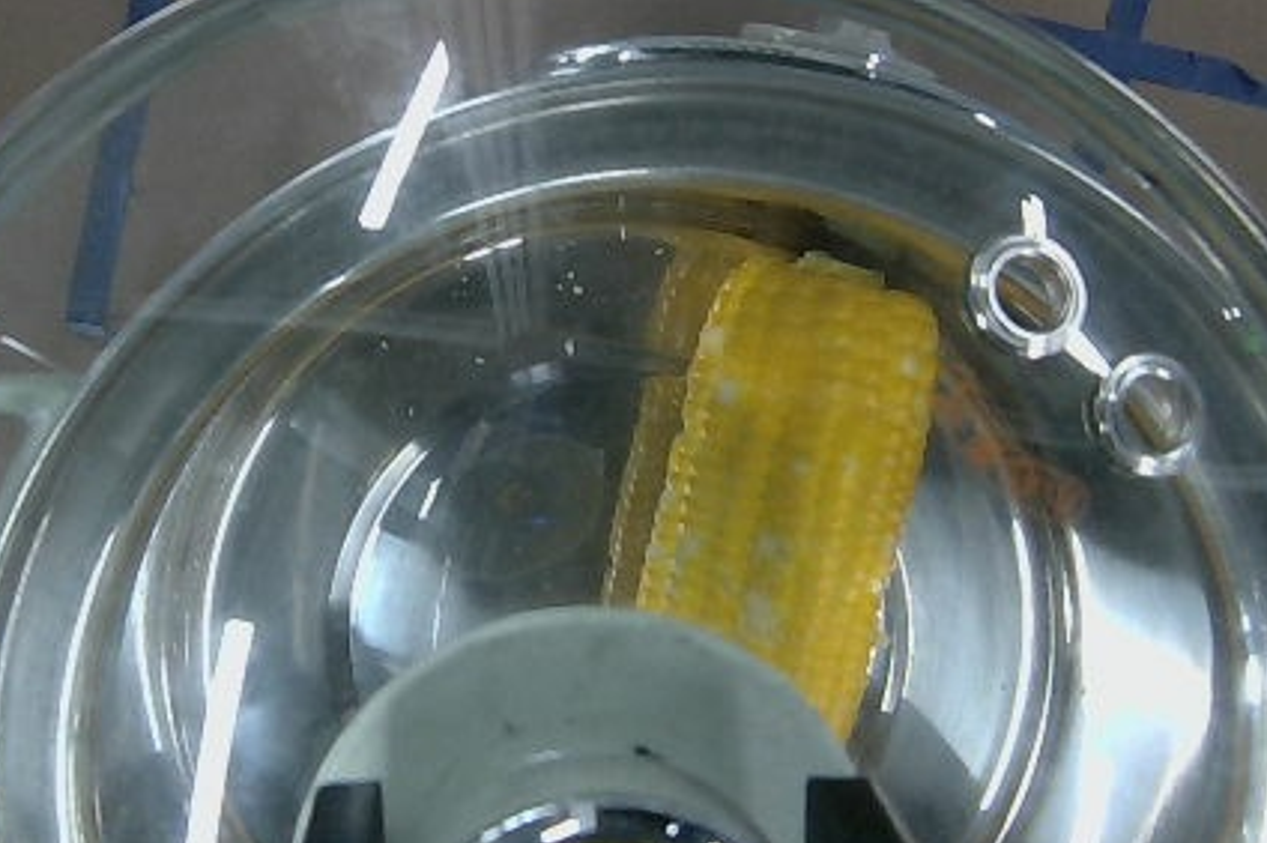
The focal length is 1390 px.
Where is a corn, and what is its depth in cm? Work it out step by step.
Position in the image: (793, 467)
Edge pixels: (670, 457), (908, 515)
Span in pixels = √((908 − 670)² + (515 − 457)²) = 245 px
True span ≈ 4.6 cm
Depth = focal length × true span ÷ span in pixels = 1390 × 4.6 ÷ 245 = 26.1 cm
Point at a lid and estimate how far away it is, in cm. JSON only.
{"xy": [115, 503], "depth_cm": 21.8}
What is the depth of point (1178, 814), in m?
0.210
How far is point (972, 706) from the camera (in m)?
0.257
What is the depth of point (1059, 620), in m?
0.233
